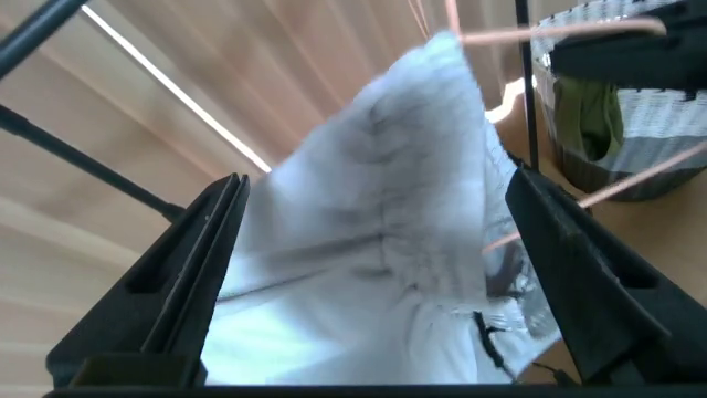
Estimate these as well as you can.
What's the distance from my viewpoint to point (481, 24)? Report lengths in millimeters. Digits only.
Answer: 1032
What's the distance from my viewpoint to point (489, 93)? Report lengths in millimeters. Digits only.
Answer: 1236
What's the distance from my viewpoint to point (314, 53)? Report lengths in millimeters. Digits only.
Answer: 844
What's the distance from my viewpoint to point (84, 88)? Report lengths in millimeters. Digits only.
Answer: 667
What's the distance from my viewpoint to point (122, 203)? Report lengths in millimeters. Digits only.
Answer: 831
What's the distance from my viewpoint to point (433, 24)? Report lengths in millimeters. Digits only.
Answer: 952
